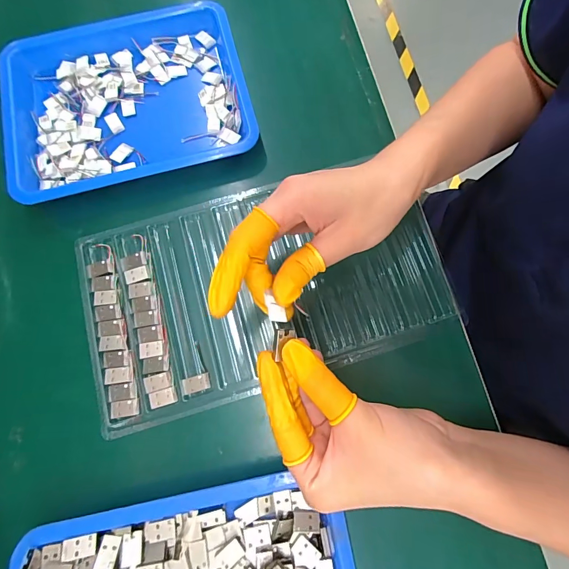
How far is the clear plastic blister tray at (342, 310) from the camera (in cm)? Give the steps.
Endpoints: (88, 342), (432, 237)
True size: about 30.1 cm
Apparent size = sqrt((432 - 88)^2 + (342 - 237)^2) = 360 px
Focal length: about 370 px
Distance = focal length * true size / apparent size = 370 * 30.1 / 360 = 30.9 cm
